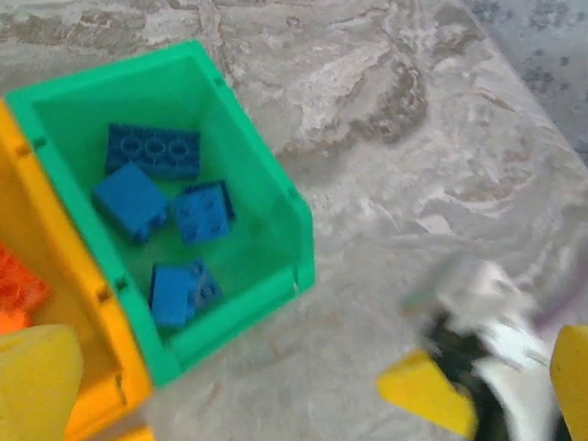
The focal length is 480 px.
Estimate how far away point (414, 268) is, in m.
0.40
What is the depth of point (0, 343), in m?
0.08
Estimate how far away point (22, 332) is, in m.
0.09
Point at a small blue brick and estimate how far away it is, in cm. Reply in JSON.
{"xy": [199, 210], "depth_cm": 30.7}
